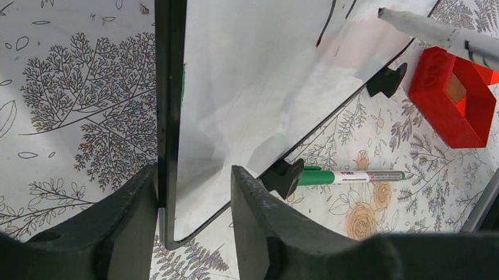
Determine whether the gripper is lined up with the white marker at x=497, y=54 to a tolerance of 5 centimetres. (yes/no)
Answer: No.
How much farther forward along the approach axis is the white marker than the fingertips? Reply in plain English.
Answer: The remaining forward travel before the fingers are even with the white marker is 2 centimetres.
